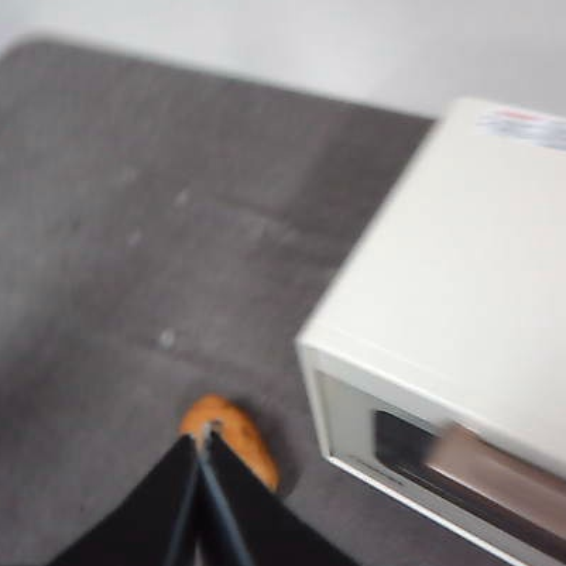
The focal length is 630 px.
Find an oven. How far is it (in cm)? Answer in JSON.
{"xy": [490, 299], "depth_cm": 32.1}
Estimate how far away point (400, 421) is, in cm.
34.5
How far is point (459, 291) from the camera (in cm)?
32.7
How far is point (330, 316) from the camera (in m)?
0.337
